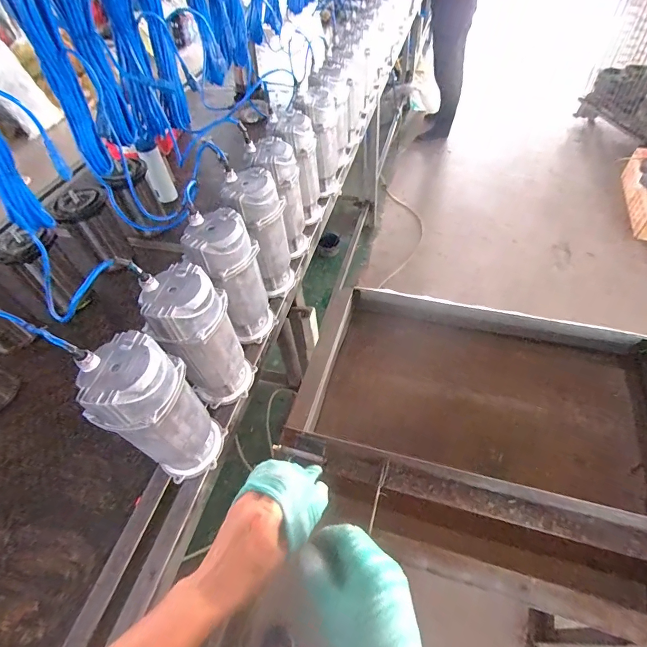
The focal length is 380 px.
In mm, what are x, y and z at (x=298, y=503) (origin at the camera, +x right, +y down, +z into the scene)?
(-27, 198, 417)

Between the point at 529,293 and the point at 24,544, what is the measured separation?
7.392 feet

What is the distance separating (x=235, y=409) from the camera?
811mm

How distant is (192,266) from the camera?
25.73 inches

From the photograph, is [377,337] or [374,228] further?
[374,228]

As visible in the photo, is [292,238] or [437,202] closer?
[292,238]

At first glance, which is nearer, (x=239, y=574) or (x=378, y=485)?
(x=239, y=574)

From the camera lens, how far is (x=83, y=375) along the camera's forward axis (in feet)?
1.753

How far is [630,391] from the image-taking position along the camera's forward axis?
869 millimetres

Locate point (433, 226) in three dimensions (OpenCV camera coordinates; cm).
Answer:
(71.0, -62.8, 245.9)

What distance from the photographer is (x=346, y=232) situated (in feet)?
7.833

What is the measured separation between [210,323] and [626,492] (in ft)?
3.082

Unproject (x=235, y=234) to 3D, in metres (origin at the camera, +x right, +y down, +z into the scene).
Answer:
(-0.167, -0.169, 0.720)

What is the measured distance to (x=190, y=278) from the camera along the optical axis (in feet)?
2.083

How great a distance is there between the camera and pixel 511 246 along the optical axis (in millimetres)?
2275

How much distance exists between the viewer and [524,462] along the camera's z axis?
0.899m

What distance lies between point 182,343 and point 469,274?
73.28 inches

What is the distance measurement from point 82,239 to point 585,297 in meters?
2.319

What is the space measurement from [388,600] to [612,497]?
77.5 cm

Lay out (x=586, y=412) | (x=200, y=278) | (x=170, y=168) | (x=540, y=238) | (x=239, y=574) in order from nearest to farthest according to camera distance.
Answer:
1. (x=239, y=574)
2. (x=200, y=278)
3. (x=586, y=412)
4. (x=170, y=168)
5. (x=540, y=238)

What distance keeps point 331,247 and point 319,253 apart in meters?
0.094

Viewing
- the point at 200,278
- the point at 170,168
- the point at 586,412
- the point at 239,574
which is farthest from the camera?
the point at 170,168

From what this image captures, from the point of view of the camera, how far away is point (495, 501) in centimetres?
66.6
